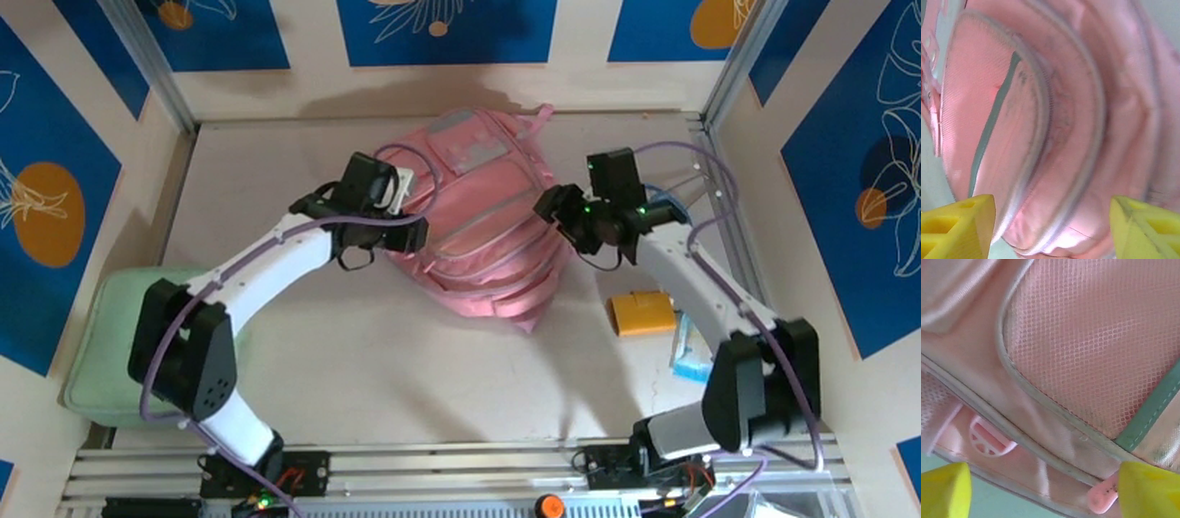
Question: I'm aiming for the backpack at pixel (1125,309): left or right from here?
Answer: The backpack at pixel (1125,309) lies to the gripper's right.

